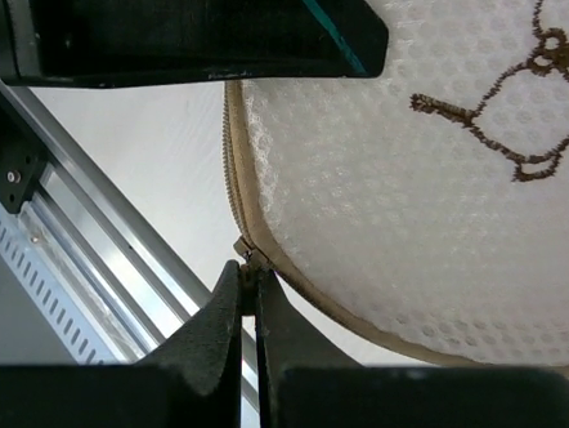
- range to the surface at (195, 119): 318 mm
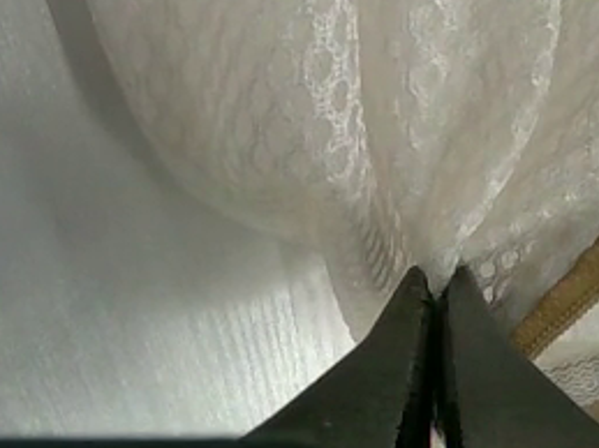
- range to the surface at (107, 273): 138 mm
